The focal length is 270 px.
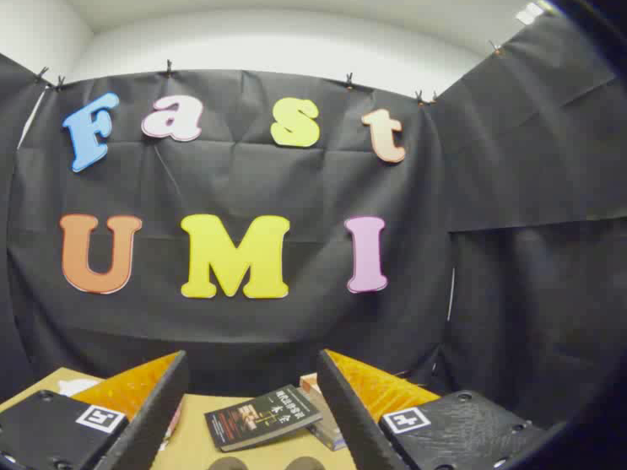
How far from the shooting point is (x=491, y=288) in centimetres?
78.1

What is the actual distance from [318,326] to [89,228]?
0.90 meters

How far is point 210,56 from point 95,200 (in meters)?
0.96

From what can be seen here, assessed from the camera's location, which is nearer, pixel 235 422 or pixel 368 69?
pixel 235 422

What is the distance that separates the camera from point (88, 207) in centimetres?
72.1

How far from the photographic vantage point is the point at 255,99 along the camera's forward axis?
97.3 cm

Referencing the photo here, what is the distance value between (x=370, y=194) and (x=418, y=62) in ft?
3.89

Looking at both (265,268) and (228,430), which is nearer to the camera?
(228,430)

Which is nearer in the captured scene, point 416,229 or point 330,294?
point 330,294

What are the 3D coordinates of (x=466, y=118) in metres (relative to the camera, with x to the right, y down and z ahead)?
(0.687, -0.553, 0.923)

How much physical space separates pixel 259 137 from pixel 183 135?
0.29 metres

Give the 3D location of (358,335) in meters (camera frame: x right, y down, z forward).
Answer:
(0.173, 0.408, 0.908)

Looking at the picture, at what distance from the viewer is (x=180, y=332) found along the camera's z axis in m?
0.74

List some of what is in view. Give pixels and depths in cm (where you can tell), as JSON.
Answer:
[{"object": "dark book", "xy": [261, 417], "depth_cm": 49.1}, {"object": "tan table", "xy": [188, 464]}]

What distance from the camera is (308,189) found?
0.95 metres

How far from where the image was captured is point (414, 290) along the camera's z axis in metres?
0.95

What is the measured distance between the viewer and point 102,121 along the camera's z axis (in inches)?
30.21

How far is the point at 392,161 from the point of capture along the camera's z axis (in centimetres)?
103.9
